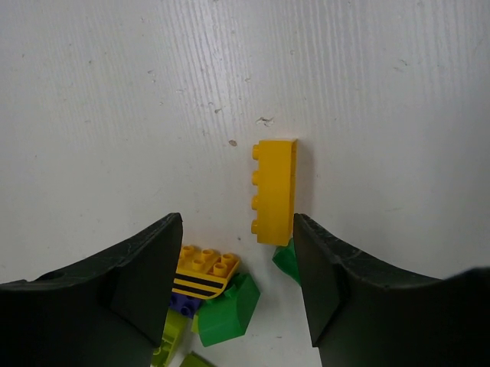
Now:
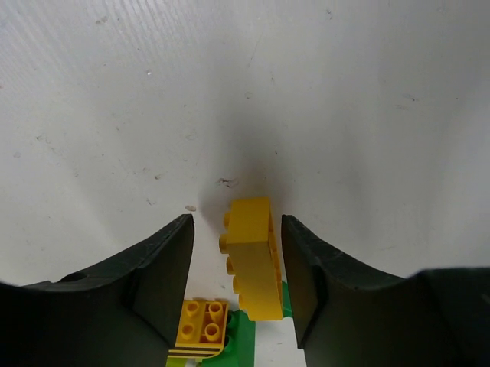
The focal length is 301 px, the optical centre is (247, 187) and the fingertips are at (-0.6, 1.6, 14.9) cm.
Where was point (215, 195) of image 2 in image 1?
[254, 132]
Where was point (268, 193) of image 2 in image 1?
[294, 135]
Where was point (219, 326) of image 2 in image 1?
[227, 266]
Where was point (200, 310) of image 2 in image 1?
[213, 256]
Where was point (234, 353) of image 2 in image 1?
[234, 297]
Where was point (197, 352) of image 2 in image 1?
[201, 288]
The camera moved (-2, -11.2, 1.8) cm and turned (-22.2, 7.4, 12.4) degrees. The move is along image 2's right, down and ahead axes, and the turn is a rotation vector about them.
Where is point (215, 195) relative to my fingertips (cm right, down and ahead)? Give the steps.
In image 1: (254, 132)
Lens distortion: small
With the camera's turn undone = (254, 132) rotated by (22.2, -7.4, -12.4) degrees = (184, -1)
Parallax in y = -1 - 195 = -196 px
Pixels from centre = -1 - 187 = -188 px
Depth = (focal length * move down - pixels from centre * move ahead) / parallax = (301 * (-11.2) - (-188) * 1.8) / (-196) = (-3371.2 - (-338.4)) / (-196) = -3032.8 / (-196) = 15.5 cm
Right of the camera = (x - centre x) * depth / focal length = (215 - 247) * 15.5 / 301 = -1.6 cm
Down from the camera = (y - centre y) * depth / focal length = (195 - 187) * 15.5 / 301 = 0.4 cm
Offset = (right, down, depth) - fingertips = (-1.6, 0.4, 15.5) - (-0.6, 1.6, 14.9) = (-1.0, -1.2, 0.6) cm
Between the fingers? maybe
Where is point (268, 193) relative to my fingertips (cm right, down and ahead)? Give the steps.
In image 1: (294, 135)
Lens distortion: small
With the camera's turn undone = (294, 135) rotated by (22.2, -7.4, -12.4) degrees = (231, -5)
Parallax in y = -5 - 193 = -198 px
Pixels from centre = -5 - 187 = -192 px
Depth = (focal length * move down - pixels from centre * move ahead) / parallax = (301 * (-11.2) - (-192) * 1.8) / (-198) = (-3371.2 - (-345.6)) / (-198) = -3025.6 / (-198) = 15.3 cm
Right of the camera = (x - centre x) * depth / focal length = (268 - 247) * 15.3 / 301 = 1.1 cm
Down from the camera = (y - centre y) * depth / focal length = (193 - 187) * 15.3 / 301 = 0.3 cm
Offset = (right, down, depth) - fingertips = (1.1, 0.3, 15.3) - (-0.6, 1.6, 14.9) = (1.7, -1.3, 0.4) cm
Between the fingers? maybe
